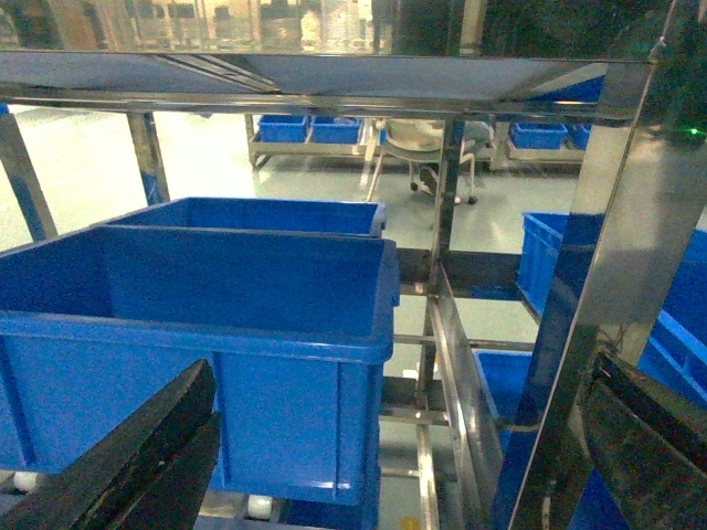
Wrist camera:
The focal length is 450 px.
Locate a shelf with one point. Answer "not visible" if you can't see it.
x=612, y=254
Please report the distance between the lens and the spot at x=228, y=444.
386mm
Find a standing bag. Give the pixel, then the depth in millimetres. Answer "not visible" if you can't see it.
not visible
